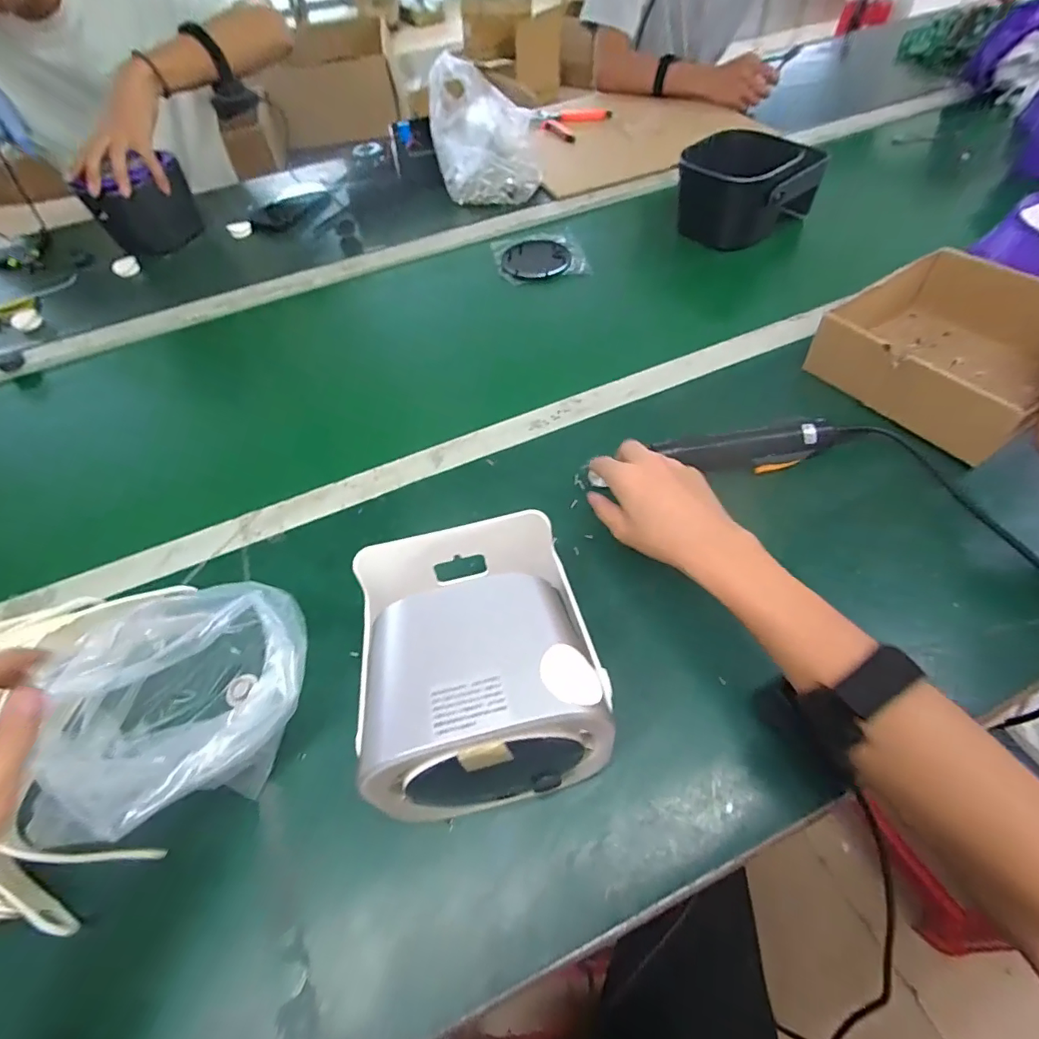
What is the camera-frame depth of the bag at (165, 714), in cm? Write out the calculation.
Edge pixels: (31, 757), (304, 671)
True span parallel to the image plane ≈ 20.2 cm
Apparent span = √((304 - 31)² + (757 - 671)²) = 286 px
Focal length ≈ 500 px
Distance = focal length · true span / apparent span = 500 · 20.2 / 286 = 35.3 cm
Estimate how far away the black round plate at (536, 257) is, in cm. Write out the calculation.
Edge pixels: (500, 261), (572, 258)
True span parallel to the image plane ≈ 11.0 cm
Apparent span = √((572 - 500)² + (261 - 258)²) = 72 px
Distance = focal length · true span / apparent span = 500 · 11.0 / 72 = 76.4 cm
